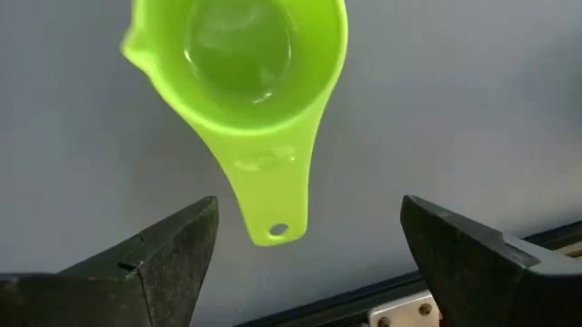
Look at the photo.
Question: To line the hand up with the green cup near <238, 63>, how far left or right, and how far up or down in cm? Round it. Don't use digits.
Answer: Four centimetres to the left; five centimetres up.

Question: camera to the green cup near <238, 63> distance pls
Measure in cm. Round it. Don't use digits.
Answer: Fifteen centimetres.

